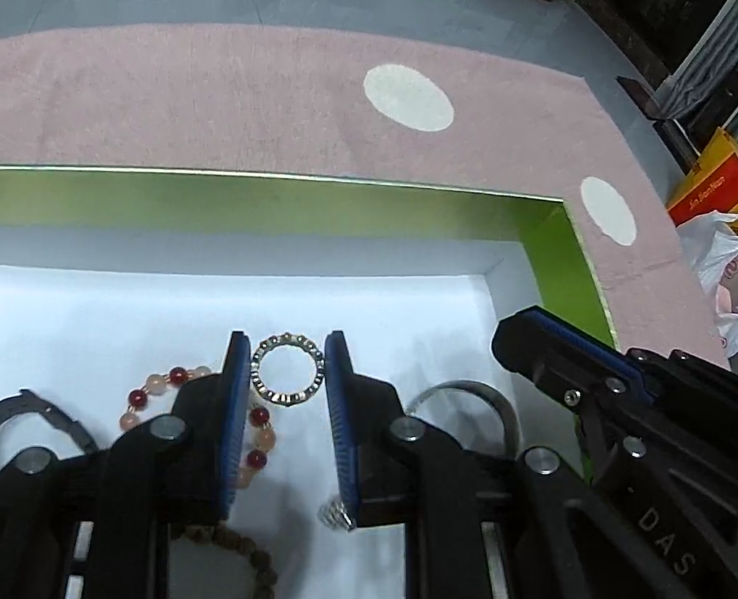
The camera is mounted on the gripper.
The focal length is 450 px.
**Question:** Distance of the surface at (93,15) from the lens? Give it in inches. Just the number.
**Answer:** 31.1

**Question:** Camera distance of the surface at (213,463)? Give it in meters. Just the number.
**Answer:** 0.075

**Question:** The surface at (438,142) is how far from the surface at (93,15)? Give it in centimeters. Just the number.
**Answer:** 106.7

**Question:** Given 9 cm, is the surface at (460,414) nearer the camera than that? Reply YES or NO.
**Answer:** NO

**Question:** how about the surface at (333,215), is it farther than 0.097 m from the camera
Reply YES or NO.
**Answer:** YES

